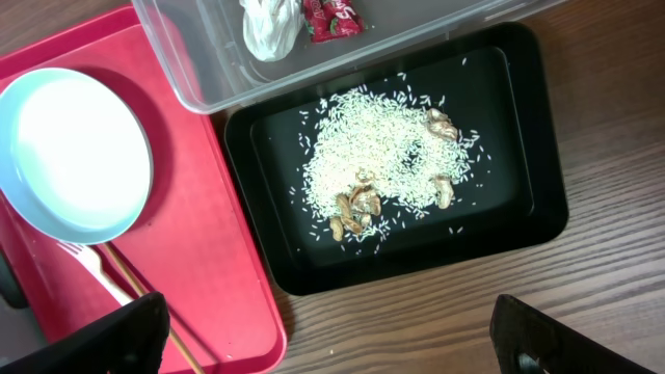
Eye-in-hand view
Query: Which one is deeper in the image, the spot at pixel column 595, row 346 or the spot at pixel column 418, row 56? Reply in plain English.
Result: Comparing the spot at pixel column 418, row 56 with the spot at pixel column 595, row 346, the object at greater depth is the spot at pixel column 418, row 56.
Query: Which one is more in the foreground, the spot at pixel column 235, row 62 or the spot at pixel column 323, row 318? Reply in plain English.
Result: Weighing the spot at pixel column 235, row 62 against the spot at pixel column 323, row 318 for camera distance, the nearer is the spot at pixel column 235, row 62.
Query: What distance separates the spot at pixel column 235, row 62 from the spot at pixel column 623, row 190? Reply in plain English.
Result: A string stretched from the spot at pixel column 235, row 62 to the spot at pixel column 623, row 190 would measure 15.0 inches.
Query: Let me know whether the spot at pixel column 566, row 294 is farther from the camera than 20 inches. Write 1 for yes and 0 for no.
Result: 0
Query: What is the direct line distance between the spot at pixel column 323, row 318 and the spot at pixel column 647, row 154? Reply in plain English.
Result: The Euclidean distance from the spot at pixel column 323, row 318 to the spot at pixel column 647, row 154 measures 13.7 inches.
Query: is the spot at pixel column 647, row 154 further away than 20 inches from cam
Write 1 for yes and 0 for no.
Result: 0
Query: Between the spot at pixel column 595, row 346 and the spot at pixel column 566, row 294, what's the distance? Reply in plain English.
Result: The distance of the spot at pixel column 595, row 346 from the spot at pixel column 566, row 294 is about 13.2 inches.
